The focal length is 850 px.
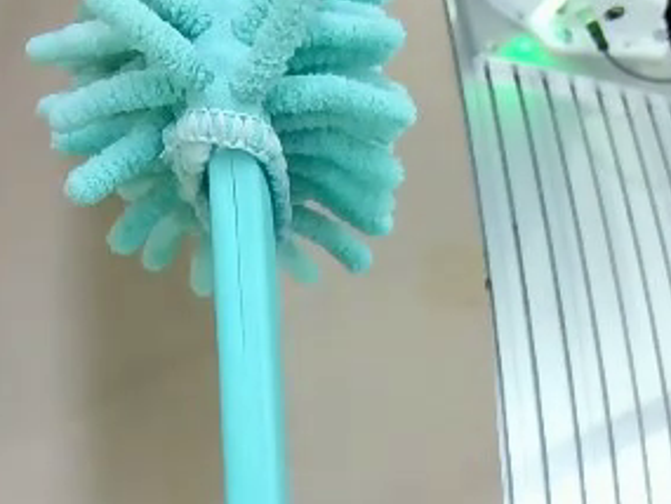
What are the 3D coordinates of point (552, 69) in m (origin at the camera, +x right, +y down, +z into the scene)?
(0.210, -0.178, 0.798)

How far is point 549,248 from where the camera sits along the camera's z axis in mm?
691

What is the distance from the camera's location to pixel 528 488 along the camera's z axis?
0.572 meters

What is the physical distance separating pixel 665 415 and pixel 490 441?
279 mm

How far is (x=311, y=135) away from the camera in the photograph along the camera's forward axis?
0.158m

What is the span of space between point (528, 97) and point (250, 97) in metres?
0.670

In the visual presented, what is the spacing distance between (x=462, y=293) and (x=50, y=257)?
22.0 cm

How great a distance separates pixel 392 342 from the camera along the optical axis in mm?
440

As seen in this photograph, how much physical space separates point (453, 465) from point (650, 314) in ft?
1.131

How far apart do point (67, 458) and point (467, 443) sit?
198 millimetres

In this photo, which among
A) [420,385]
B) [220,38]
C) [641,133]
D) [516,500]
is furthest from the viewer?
[641,133]

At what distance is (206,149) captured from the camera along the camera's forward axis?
14.4cm

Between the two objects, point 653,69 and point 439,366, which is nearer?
point 439,366

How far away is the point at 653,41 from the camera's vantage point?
0.835 m

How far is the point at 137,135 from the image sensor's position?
15.5cm

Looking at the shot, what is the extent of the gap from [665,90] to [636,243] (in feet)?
0.696

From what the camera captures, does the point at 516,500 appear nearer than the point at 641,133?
Yes

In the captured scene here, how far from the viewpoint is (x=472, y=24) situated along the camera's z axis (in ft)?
2.641

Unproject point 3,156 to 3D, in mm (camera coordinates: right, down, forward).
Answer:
(-177, -55, 437)

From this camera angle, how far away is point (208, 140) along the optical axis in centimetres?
14.3

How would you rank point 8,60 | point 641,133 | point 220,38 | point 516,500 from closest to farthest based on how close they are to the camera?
point 220,38, point 8,60, point 516,500, point 641,133

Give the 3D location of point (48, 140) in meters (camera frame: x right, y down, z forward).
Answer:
(-0.155, -0.064, 0.449)

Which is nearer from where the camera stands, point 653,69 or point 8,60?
point 8,60
